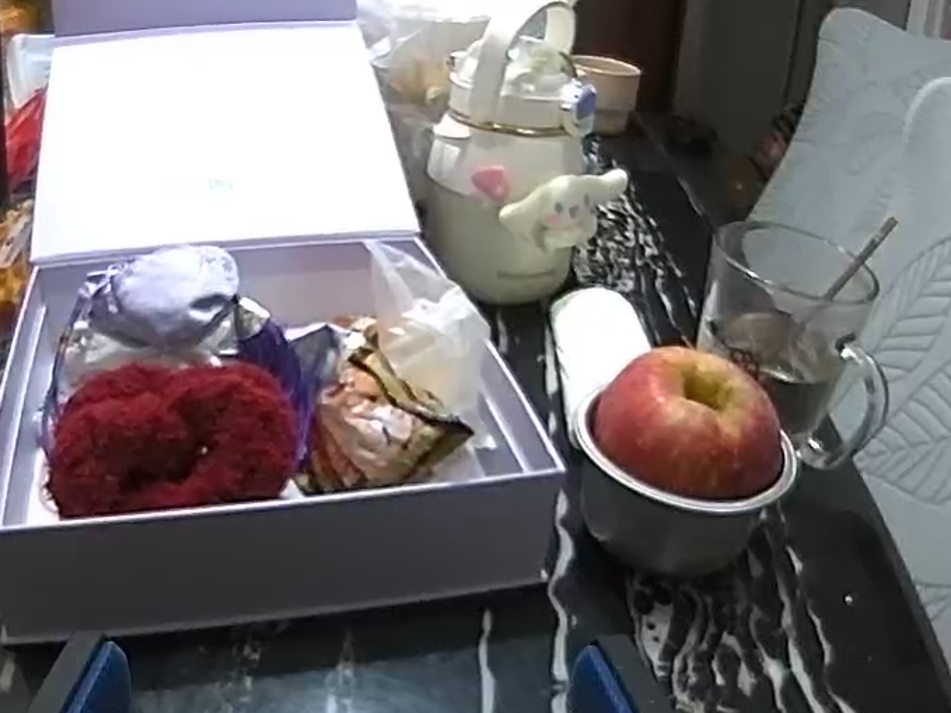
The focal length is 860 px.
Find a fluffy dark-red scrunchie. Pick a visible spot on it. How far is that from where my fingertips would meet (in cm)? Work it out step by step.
Where the fingertips would meet: at (359, 655), depth ~ 12.9 cm
Fluffy dark-red scrunchie: at (146, 439), depth ~ 32.9 cm
Ahead = object depth - fingertip depth = 32.9 - 12.9 = 20.0 cm
Right of the fingertips ~ -8.1 cm
Down from the fingertips ~ -2.8 cm
Distance = sqrt(ahead**2 + right**2 + down**2) = sqrt(20.0**2 + (-8.1)**2 + (-2.8)**2) = 21.8 cm
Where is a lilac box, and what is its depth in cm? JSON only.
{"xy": [216, 104], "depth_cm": 52.9}
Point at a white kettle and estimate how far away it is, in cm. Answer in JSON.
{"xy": [511, 192], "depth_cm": 48.1}
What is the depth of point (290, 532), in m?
0.306
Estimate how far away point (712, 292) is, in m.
0.388
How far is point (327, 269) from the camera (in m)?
0.491
